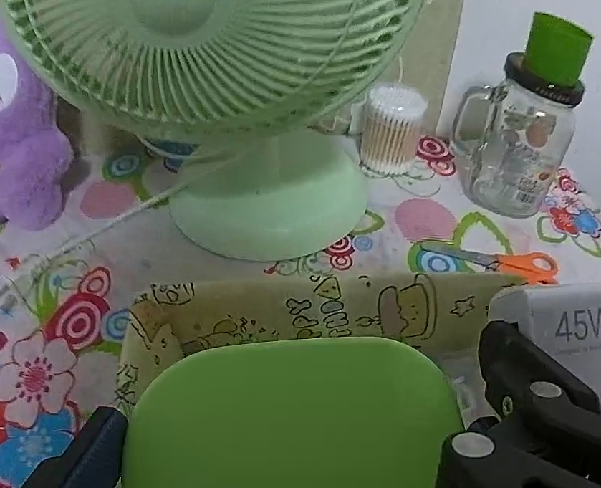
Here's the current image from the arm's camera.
Let me know whether the spot at (558, 443) is farther from the camera than 3.2 cm. (Y/N)
Y
How do the spot at (365, 180) and the spot at (58, 337) compare, which is closer to the camera?
the spot at (58, 337)
Distance from camera: which is greater, the spot at (401, 170) or the spot at (268, 175)?
the spot at (401, 170)
Distance of the spot at (508, 424) from the lens?
8 cm
What is the distance between the spot at (365, 180) and the spot at (268, 175), measured point to point?
10 cm
